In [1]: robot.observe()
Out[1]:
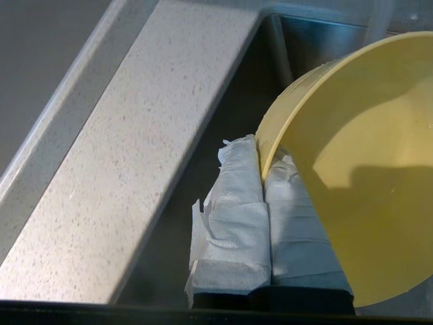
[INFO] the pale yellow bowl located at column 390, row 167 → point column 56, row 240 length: 35cm.
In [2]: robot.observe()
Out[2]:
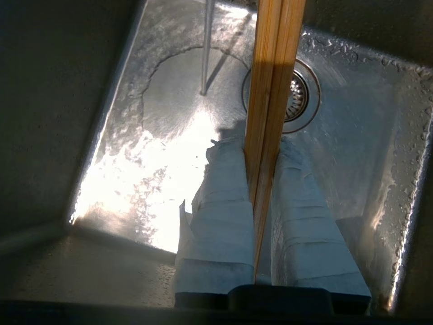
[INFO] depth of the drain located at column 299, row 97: 45cm.
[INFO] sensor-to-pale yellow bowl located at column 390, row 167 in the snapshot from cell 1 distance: 17cm.
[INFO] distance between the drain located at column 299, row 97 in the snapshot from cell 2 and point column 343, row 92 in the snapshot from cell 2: 7cm.
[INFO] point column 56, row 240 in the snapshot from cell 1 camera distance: 34cm.
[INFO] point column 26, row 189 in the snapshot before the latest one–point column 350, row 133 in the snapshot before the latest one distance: 36cm.
